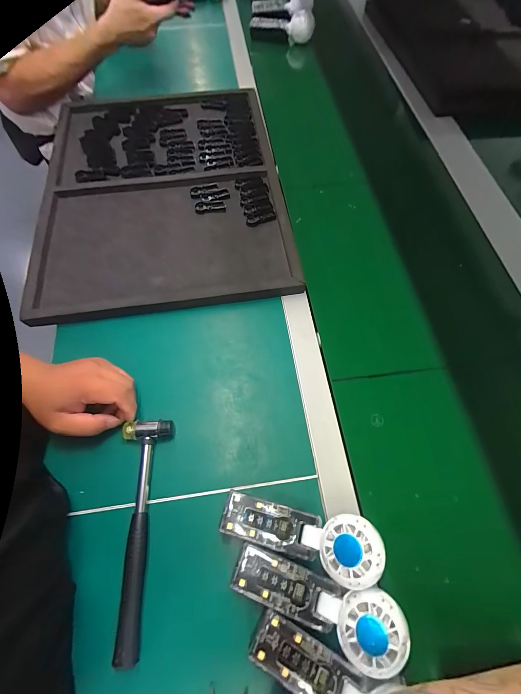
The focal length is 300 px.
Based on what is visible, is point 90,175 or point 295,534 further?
point 90,175

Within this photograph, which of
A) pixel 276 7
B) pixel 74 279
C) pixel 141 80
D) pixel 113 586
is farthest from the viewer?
pixel 276 7

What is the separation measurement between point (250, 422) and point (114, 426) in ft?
0.565

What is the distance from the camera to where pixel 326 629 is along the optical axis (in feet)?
0.982

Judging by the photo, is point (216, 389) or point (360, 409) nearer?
point (216, 389)

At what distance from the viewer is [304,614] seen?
0.301 meters

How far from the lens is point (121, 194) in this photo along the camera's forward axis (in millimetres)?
567

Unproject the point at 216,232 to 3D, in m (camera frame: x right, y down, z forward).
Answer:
(-0.077, -0.201, 0.532)

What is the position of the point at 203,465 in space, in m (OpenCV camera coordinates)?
(-0.072, 0.149, 0.381)

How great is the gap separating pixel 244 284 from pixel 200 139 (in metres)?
0.379

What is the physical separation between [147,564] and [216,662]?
115 mm

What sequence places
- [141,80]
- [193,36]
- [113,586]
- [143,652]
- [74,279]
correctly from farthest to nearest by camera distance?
[193,36] > [141,80] > [74,279] > [113,586] > [143,652]

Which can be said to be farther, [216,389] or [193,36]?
[193,36]

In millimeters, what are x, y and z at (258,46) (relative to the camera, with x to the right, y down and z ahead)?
(-7, -849, 860)

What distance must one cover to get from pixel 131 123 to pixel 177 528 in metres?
0.776

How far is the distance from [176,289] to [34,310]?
8.10 inches

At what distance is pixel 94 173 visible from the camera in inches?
23.05

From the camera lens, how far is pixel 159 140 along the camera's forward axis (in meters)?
0.624

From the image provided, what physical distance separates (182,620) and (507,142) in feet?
5.656

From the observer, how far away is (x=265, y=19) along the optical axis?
0.840 meters

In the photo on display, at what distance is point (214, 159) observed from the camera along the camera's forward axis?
1.993 feet

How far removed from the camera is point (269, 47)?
2.780ft

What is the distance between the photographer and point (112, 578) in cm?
33.5
